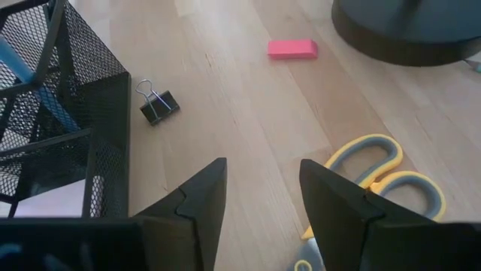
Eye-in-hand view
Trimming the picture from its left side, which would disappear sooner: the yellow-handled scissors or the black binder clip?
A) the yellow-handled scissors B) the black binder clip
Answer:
B
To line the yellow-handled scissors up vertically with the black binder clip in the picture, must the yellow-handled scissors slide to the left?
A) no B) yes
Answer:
B
